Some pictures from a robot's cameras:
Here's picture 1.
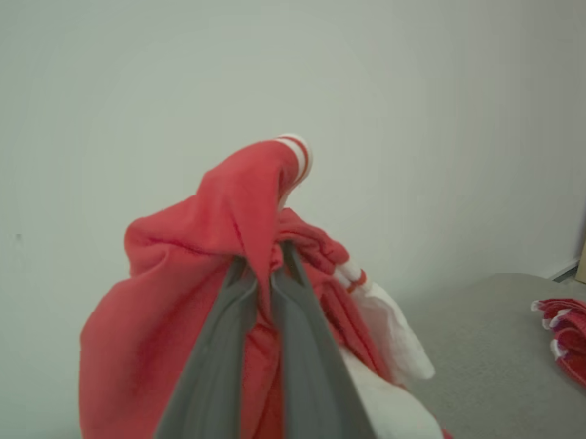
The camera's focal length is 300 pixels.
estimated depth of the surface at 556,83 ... 73 cm
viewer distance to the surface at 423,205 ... 61 cm
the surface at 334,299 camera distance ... 11 cm
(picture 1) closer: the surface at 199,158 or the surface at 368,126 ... the surface at 199,158
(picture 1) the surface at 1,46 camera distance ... 27 cm
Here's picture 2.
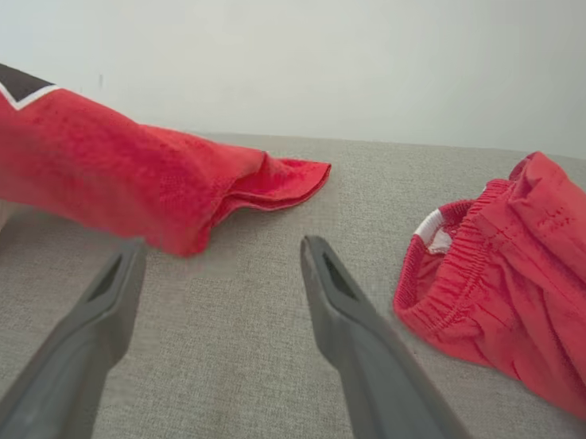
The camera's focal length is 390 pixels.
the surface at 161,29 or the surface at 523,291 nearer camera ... the surface at 523,291
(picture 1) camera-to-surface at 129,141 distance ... 34 cm
